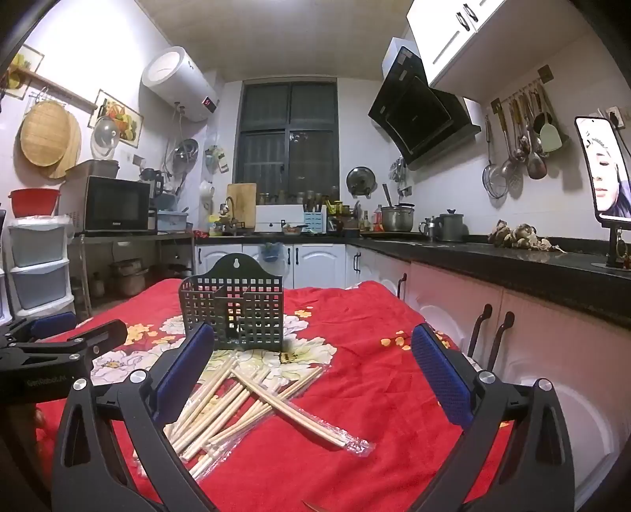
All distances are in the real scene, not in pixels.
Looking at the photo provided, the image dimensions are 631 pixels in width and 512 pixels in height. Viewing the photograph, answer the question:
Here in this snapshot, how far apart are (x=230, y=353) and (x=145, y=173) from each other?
1.451m

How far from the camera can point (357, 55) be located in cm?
185.8

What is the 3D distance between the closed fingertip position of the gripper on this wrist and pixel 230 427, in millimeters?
166

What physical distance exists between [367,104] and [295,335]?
2.699 metres

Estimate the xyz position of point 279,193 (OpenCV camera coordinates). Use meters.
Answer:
(-0.345, -0.674, 2.423)

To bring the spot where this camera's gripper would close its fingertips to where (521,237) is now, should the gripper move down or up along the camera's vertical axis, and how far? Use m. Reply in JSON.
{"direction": "up", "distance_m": 0.103}

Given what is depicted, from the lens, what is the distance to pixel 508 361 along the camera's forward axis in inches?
9.67

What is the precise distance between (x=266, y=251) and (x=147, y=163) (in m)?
1.263

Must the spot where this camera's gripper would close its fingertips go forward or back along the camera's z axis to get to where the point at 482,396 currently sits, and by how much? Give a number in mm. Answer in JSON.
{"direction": "back", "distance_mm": 74}

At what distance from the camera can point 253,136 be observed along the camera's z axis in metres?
2.465

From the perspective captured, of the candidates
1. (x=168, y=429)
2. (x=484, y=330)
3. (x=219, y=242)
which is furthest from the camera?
(x=219, y=242)

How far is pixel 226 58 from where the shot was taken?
1.832 metres

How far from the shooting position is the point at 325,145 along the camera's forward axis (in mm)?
2426

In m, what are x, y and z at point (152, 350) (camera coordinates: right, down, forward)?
(-0.273, 0.156, 0.323)

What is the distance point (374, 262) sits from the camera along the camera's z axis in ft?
3.541

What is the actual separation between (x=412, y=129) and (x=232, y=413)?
1.704 meters

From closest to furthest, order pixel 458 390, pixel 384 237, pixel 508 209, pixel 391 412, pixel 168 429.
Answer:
1. pixel 458 390
2. pixel 168 429
3. pixel 391 412
4. pixel 508 209
5. pixel 384 237

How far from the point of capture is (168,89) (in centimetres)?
128.6

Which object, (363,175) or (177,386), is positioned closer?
(177,386)

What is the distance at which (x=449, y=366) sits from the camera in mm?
75

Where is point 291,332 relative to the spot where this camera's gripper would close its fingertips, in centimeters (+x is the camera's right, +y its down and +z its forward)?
(-4.3, 10.6, 32.1)

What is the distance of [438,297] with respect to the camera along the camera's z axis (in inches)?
19.47

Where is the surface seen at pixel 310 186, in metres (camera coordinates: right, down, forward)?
(-0.025, -0.751, 2.452)

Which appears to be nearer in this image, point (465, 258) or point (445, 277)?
point (465, 258)

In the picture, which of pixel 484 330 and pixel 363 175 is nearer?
pixel 484 330

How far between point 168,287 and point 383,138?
243.9 cm

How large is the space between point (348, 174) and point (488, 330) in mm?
2228
